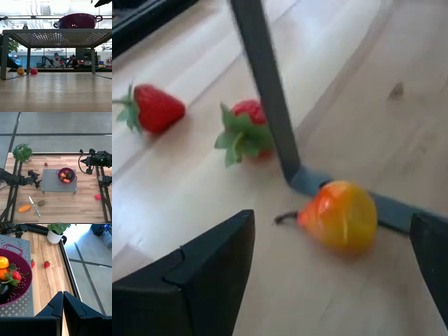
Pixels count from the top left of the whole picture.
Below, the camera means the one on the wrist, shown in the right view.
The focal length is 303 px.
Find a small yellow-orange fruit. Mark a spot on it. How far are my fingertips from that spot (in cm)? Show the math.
Where the fingertips would meet: pixel (333, 223), depth ≈ 11.0 cm
Small yellow-orange fruit: pixel (338, 216), depth ≈ 12.6 cm
Ahead = object depth − fingertip depth = 12.6 − 11.0 = 1.6 cm
Right of the fingertips ≈ 0.3 cm
Down from the fingertips ≈ 0.0 cm
Distance = √(ahead² + right² + down²) = √(1.6² + 0.3² + 0.0²) = 1.6 cm
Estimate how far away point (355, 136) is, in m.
0.188
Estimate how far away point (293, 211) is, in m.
0.160
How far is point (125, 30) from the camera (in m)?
0.311
